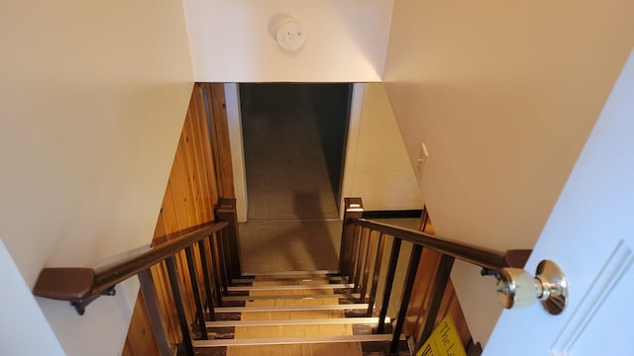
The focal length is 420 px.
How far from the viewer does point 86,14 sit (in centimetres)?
107

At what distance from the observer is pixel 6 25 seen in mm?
757

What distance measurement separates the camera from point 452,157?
151 centimetres

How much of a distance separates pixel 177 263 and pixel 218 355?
0.59m

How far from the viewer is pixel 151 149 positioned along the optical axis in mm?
1624

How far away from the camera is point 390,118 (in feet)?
12.8

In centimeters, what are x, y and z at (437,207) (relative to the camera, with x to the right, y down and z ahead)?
(50, 12, 171)

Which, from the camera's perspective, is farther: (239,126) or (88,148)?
(239,126)

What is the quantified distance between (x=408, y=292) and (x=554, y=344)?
115 centimetres

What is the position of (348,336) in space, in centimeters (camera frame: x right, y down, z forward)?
(16, 80, 209)

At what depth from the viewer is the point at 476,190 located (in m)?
1.31

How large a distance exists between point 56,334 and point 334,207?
394 centimetres

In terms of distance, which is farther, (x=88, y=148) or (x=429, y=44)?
(x=429, y=44)

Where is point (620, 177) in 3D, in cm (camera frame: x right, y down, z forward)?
(38, 0, 52)

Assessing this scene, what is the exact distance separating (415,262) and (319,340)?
692 millimetres

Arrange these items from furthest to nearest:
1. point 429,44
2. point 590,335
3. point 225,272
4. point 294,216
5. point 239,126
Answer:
point 294,216
point 239,126
point 225,272
point 429,44
point 590,335

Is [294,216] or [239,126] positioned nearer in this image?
[239,126]

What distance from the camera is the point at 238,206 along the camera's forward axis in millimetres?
4445

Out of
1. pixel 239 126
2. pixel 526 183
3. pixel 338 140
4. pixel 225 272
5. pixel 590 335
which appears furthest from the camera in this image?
pixel 338 140

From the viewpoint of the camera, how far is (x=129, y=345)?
149 centimetres

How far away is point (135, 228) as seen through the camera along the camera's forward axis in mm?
1451

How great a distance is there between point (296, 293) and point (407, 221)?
1.89m

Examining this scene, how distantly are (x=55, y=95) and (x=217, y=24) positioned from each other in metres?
1.52
